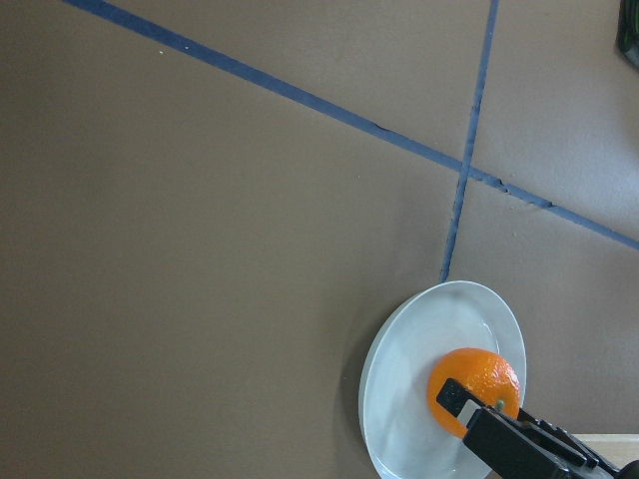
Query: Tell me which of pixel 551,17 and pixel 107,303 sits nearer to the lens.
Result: The closer one is pixel 107,303.
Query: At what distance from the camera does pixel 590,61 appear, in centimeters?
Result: 51 cm from the camera.
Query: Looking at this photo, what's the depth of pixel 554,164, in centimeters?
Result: Roughly 48 cm.
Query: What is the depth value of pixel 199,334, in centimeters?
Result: 30 cm.
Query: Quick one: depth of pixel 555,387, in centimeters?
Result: Around 50 cm.
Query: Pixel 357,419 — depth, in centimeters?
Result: Its depth is about 37 cm.
